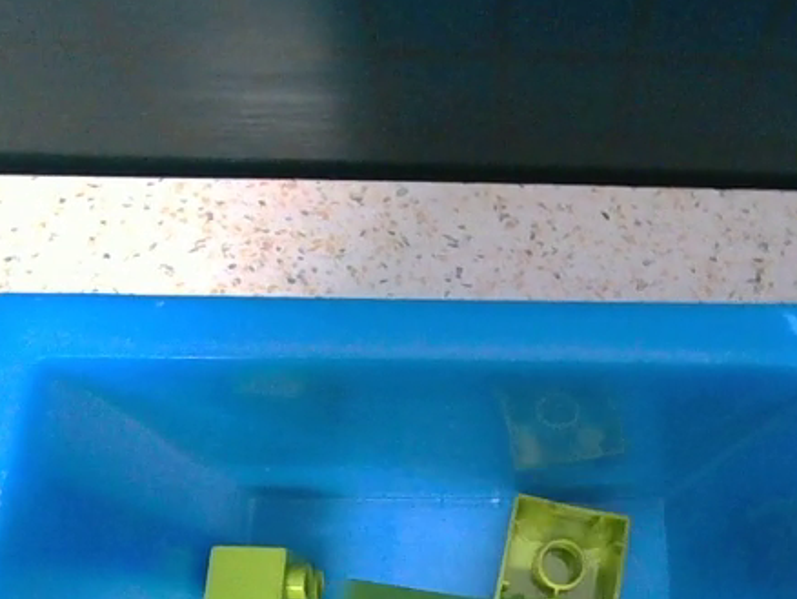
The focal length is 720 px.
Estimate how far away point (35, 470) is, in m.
0.113
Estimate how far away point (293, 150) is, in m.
0.252
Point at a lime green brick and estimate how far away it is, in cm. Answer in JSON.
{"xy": [564, 558], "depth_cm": 19.6}
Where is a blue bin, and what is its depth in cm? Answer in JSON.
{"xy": [135, 434], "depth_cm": 14.1}
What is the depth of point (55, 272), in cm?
24.3
